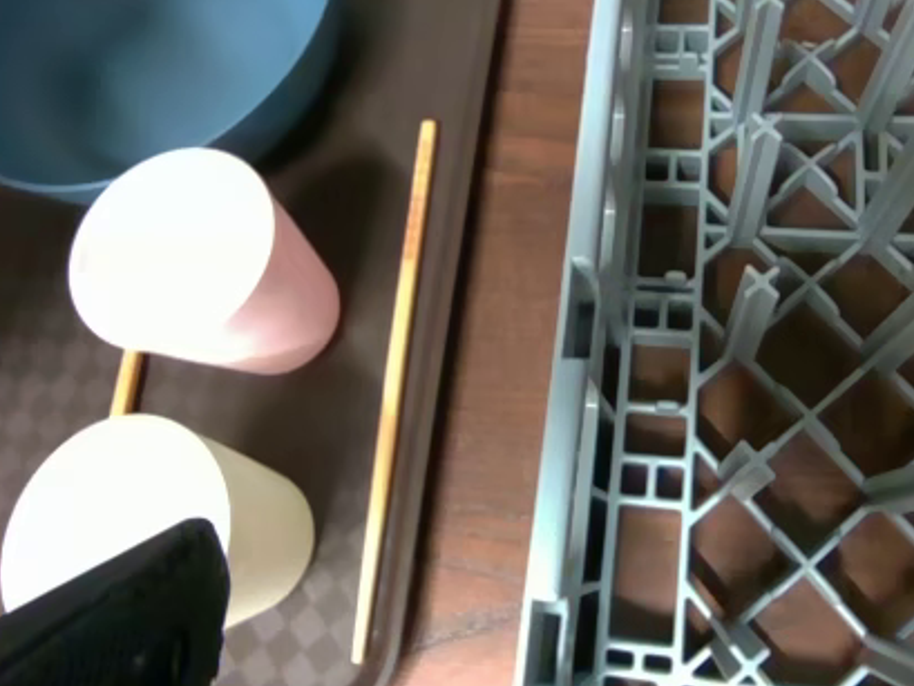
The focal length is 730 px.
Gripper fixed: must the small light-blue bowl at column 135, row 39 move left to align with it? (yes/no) no
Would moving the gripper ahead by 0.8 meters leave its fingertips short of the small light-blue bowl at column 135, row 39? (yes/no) no
